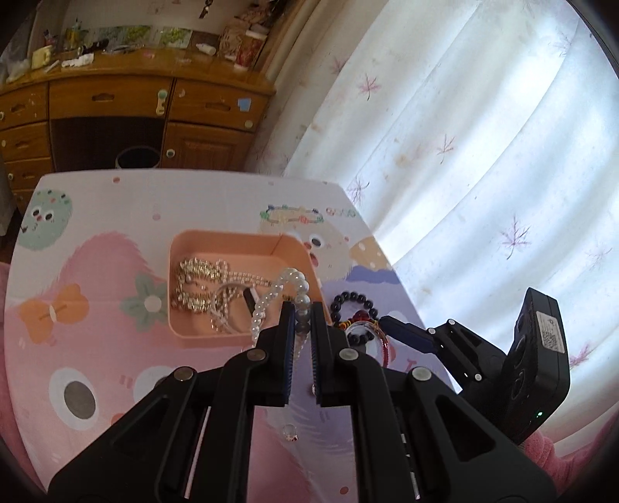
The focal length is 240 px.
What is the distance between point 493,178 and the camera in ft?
0.902

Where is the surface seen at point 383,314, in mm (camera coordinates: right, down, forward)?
(137, 123, 381)

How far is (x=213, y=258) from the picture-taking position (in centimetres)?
30.1

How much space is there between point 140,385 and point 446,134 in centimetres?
59.1

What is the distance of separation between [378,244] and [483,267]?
239 mm

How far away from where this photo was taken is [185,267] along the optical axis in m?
0.264

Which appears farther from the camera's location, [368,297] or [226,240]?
[368,297]

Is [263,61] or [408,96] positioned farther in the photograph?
[263,61]

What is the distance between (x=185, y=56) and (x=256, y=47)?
298 mm

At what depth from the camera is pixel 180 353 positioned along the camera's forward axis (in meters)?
0.211

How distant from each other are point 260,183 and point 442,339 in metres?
0.401

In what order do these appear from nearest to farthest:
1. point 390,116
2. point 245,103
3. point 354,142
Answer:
point 390,116 → point 354,142 → point 245,103

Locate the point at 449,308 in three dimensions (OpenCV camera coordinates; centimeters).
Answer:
(27.0, 12.2, 37.0)

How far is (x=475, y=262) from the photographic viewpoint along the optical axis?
1.056ft

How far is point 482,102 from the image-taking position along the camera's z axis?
0.930 ft

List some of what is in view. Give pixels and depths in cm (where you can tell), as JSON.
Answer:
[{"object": "cartoon-printed mat", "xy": [97, 271]}, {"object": "pink tray", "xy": [232, 244], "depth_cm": 30.1}, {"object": "wooden dresser", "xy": [116, 116]}, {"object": "black bead bracelet", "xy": [352, 297]}, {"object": "white pearl bracelet", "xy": [288, 279]}, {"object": "small charm", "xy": [289, 430], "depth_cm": 20.5}]

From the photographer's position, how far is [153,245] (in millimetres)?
269

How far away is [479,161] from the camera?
0.341 meters
